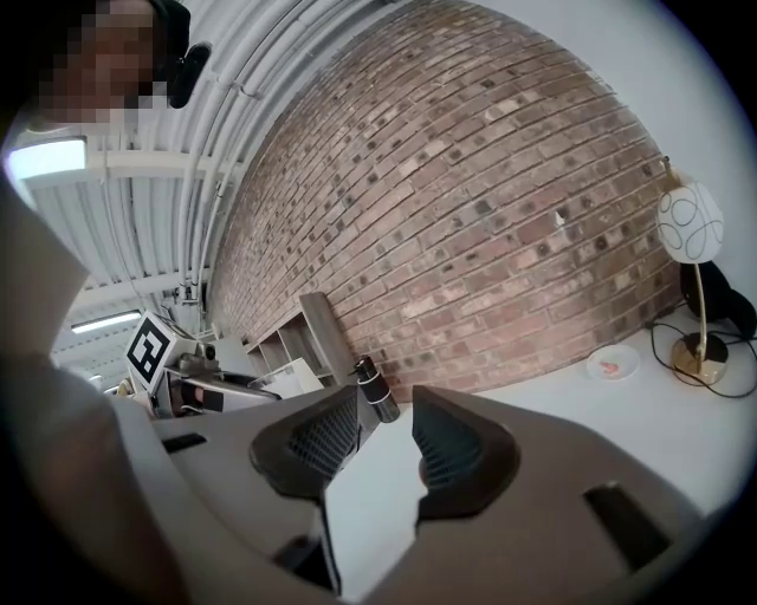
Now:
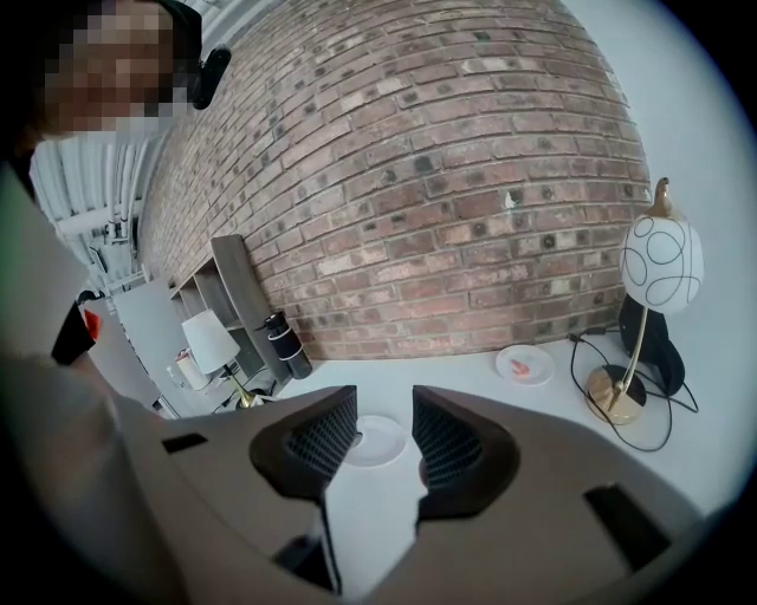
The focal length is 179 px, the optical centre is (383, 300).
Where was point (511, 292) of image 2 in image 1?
[584, 298]
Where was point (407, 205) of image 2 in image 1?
[477, 243]
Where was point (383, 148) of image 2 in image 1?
[446, 201]
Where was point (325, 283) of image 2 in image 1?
[411, 324]
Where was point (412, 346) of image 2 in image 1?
[502, 374]
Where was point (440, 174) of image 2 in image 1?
[498, 212]
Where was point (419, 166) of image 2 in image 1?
[479, 209]
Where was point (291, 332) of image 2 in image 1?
[380, 376]
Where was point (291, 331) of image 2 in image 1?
[380, 375]
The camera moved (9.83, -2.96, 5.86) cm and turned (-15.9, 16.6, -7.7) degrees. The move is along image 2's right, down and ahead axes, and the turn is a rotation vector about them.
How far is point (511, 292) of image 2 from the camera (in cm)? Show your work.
Same point in image 1: (584, 298)
Lens distortion: too large to triangulate
Estimated depth ≈ 40.2 cm
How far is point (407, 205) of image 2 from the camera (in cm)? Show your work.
Same point in image 1: (477, 243)
Lens distortion: too large to triangulate
Estimated depth ≈ 39.2 cm
